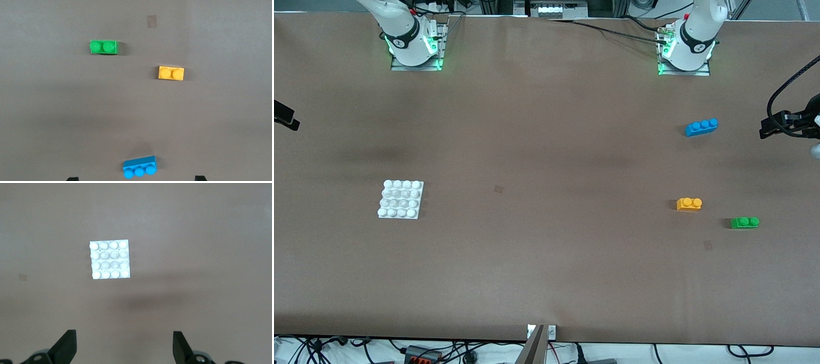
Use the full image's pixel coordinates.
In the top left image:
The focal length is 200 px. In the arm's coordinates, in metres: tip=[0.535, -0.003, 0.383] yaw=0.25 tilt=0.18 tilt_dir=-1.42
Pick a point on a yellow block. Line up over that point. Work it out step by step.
Yellow block: pixel (171, 73)
Going straight down, the gripper lands at: (148, 91)
Error right in the image: about 0.059 m
Error up in the image: about 0.053 m
Image right, in the arm's axes = (cos(yaw), sin(yaw)) = (cos(0.25), sin(0.25)) = (0.969, 0.247)
Image up, in the arm's axes = (-sin(yaw), cos(yaw)) = (-0.247, 0.969)
Move = error right * image right + error up * image up = 0.059 * (0.969, 0.247) + 0.053 * (-0.247, 0.969) = (0.044, 0.066) m
Target = tip + move = (0.535, -0.003) + (0.044, 0.066) = (0.579, 0.063) m
Distance to move = sqrt(0.044^2 + 0.066^2) = 0.079 m
Lined up before the move (within 0.02 m)? 0.079 >= 0.02, so no
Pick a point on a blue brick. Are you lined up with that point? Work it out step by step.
Blue brick: pixel (140, 168)
Going straight down, the gripper lands at: (148, 91)
Error right in the image: about -0.028 m
Error up in the image: about -0.208 m
Image right, in the arm's axes = (cos(yaw), sin(yaw)) = (cos(0.25), sin(0.25)) = (0.969, 0.247)
Image up, in the arm's axes = (-sin(yaw), cos(yaw)) = (-0.247, 0.969)
Move = error right * image right + error up * image up = -0.028 * (0.969, 0.247) + (-0.208) * (-0.247, 0.969) = (0.024, -0.208) m
Target = tip + move = (0.535, -0.003) + (0.024, -0.208) = (0.559, -0.211) m
Distance to move = sqrt(0.024^2 + (-0.208)^2) = 0.209 m
Lined up (within 0.02 m)? 0.209 >= 0.02, so no
